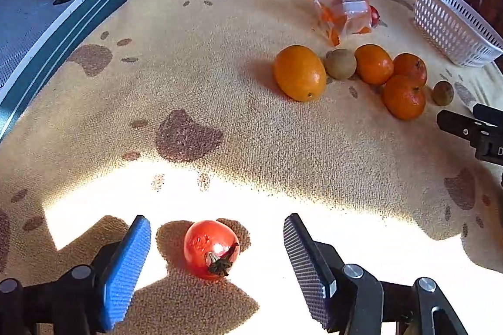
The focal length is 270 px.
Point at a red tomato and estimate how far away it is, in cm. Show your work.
Pixel: (206, 246)
Endpoints: (184, 236), (233, 263)
Apparent span = √((233 - 184)² + (263 - 236)²) = 56 px
Actual span ≈ 2.5 cm
Distance from the camera = focal length × actual span / apparent span = 270 × 2.5 / 56 = 12.1 cm
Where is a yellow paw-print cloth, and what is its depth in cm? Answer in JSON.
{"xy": [201, 80], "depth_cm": 20.2}
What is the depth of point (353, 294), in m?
0.063
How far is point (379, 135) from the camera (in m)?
0.181
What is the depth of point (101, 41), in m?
0.222
